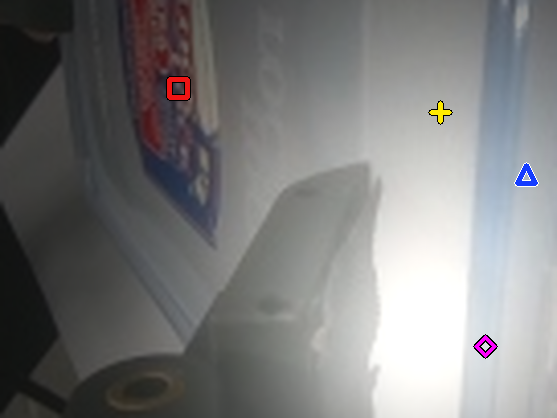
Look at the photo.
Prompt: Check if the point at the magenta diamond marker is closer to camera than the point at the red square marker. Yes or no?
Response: yes

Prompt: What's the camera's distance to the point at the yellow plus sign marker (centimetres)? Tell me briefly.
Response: About 9.0 centimetres from the camera.

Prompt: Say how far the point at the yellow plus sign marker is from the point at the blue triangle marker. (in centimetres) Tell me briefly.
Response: I get 1.3 centimetres.

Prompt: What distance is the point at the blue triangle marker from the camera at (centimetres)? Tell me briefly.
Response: The depth is 8.1 centimetres.

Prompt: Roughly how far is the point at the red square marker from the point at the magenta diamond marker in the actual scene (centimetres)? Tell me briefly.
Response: Approximately 12.5 centimetres.

